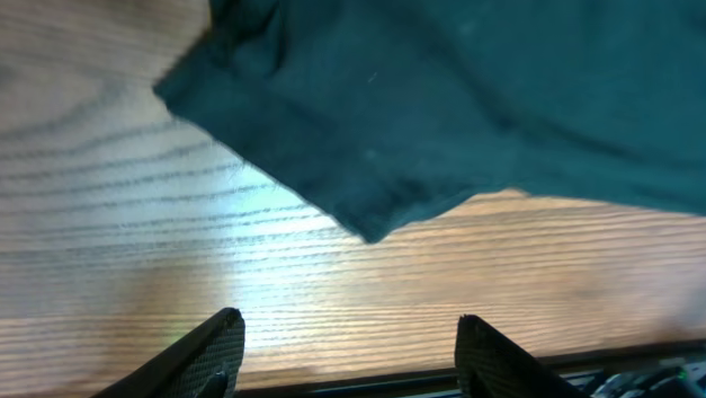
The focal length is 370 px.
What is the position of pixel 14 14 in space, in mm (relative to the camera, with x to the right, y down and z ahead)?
(-101, -55, 108)

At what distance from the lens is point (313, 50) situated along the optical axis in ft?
0.45

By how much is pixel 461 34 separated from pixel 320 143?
7.3 centimetres

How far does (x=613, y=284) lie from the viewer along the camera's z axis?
0.31 metres

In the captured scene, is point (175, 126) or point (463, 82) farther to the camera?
point (463, 82)

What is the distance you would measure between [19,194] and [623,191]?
0.32 meters

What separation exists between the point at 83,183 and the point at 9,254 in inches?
1.91

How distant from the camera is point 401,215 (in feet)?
0.65

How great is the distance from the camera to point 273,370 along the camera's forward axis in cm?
25.0

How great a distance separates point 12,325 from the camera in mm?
172

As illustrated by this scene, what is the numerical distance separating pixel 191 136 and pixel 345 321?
0.15m

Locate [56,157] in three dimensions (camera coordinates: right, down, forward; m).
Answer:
(-0.110, -0.015, 0.134)

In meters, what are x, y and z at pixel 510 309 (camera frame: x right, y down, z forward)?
(0.125, 0.088, 0.289)

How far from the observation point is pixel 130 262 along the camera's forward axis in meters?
0.17

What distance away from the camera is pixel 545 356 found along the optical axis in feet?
1.19

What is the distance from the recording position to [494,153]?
0.620ft

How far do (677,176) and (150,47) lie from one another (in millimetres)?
315

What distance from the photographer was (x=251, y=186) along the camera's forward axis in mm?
163

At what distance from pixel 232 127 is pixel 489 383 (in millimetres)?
123

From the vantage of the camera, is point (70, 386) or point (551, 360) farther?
point (551, 360)

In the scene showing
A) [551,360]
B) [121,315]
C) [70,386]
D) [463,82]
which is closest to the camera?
[463,82]

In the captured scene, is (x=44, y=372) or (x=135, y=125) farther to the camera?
(x=44, y=372)

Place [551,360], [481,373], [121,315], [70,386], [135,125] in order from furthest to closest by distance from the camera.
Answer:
[551,360], [70,386], [121,315], [135,125], [481,373]
